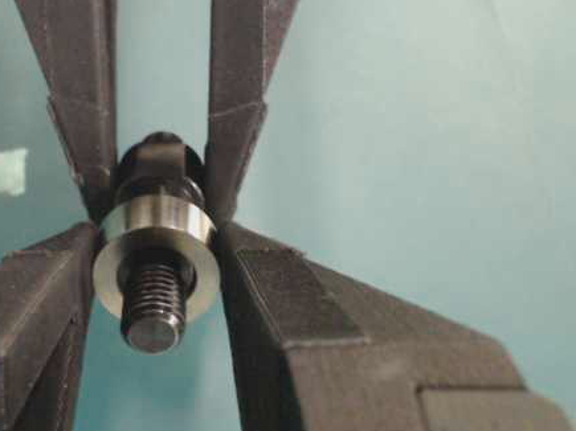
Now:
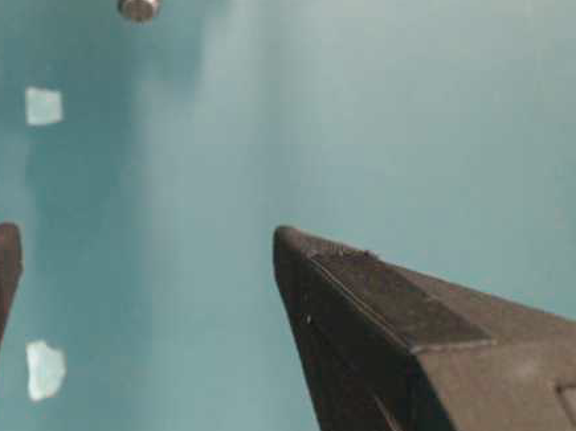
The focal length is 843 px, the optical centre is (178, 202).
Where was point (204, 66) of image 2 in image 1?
[207, 415]
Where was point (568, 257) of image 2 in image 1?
out of view
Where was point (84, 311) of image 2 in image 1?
out of view
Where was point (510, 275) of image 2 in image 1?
out of view
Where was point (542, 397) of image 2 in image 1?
on the gripper
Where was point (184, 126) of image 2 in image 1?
out of view
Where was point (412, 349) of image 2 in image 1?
on the gripper
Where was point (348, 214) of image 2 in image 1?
out of view
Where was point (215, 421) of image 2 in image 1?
out of view
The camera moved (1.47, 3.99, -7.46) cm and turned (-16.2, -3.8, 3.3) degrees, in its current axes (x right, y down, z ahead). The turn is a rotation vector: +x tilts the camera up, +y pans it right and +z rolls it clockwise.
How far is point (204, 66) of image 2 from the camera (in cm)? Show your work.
Same point in image 1: (207, 415)
Lens distortion: small
Without the rotation = (207, 415) rotated by (16.2, 3.8, -3.3) degrees = (267, 169)
Shift in y = 169 - 66 = 103 px
Pixels from centre = 169 - 202 = -33 px
Depth = (focal length × move down - pixels from centre × move ahead) / shift = (843 × 3.99 - (-33) × (-7.46)) / 103 = (3363.57 - 246.18) / 103 = 3117.39 / 103 = 30.3 cm
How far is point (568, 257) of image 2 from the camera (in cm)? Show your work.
Same point in image 1: out of view, so can't triangulate
Depth by eye ≈ 29.3 cm
